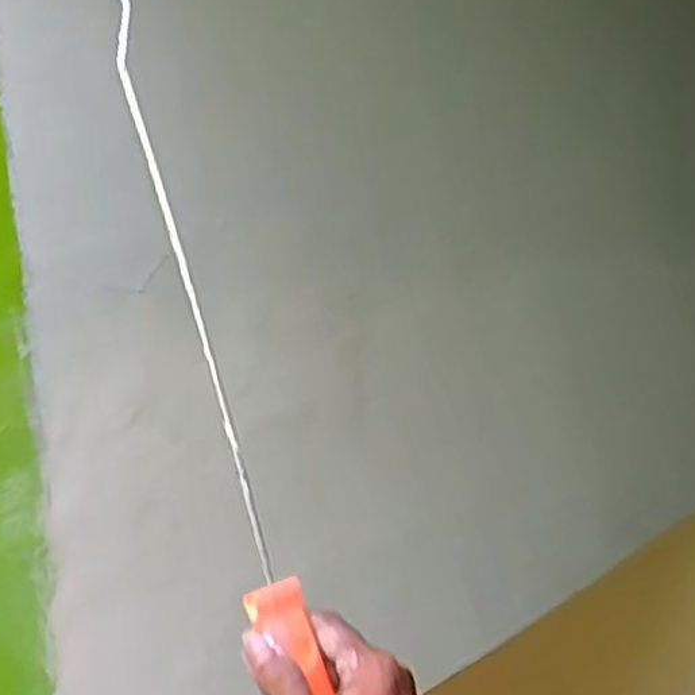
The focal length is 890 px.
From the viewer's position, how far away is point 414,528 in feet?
4.16

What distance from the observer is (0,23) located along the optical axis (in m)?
0.70

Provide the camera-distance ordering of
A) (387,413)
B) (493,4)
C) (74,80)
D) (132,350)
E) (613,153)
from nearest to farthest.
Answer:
1. (74,80)
2. (132,350)
3. (387,413)
4. (493,4)
5. (613,153)

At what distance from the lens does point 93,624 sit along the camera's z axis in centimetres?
84.8

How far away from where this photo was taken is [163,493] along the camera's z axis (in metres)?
0.85

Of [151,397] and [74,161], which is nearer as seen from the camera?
[74,161]

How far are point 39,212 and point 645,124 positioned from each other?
1.16 meters

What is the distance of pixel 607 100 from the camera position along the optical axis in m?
1.68

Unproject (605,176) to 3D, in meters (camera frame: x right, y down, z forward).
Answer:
(0.504, -0.335, 1.720)

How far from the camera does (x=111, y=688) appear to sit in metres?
0.85

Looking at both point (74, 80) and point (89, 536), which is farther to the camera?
point (89, 536)

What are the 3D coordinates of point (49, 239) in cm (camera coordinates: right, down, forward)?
(-26.1, -9.5, 76.9)

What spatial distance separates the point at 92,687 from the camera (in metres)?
0.85

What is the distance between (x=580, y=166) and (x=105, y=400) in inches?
48.95

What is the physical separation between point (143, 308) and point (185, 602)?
291mm

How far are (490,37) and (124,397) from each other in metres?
1.05

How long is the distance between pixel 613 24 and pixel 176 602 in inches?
50.56

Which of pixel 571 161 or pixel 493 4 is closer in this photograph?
pixel 493 4

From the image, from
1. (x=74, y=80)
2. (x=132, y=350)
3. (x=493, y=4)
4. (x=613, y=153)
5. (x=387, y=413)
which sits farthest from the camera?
(x=613, y=153)

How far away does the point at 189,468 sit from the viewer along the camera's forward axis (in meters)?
0.85

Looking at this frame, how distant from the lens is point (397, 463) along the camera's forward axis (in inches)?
49.49

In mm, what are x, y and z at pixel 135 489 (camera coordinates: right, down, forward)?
(-200, 134, 844)

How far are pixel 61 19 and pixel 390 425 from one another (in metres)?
0.71
